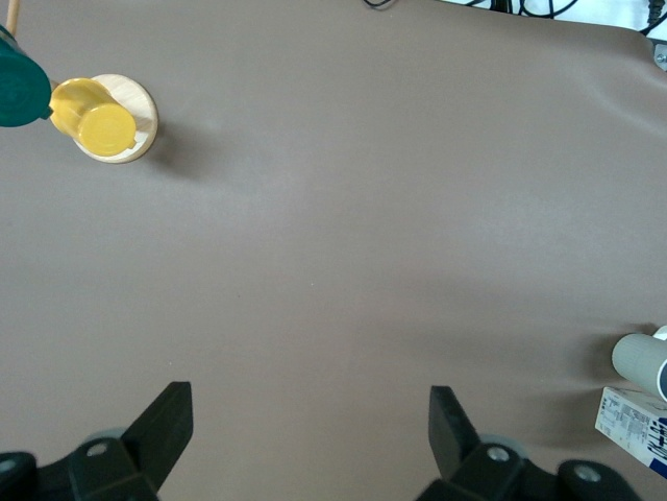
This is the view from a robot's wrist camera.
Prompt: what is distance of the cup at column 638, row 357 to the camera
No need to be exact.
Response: About 59 cm from the camera.

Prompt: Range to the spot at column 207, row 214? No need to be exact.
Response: 62 cm or so.

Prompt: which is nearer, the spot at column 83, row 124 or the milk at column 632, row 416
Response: The spot at column 83, row 124, by the look of it.

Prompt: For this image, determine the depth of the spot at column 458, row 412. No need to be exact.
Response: Maybe 13 cm.

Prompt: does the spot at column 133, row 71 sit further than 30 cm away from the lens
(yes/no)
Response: Yes.

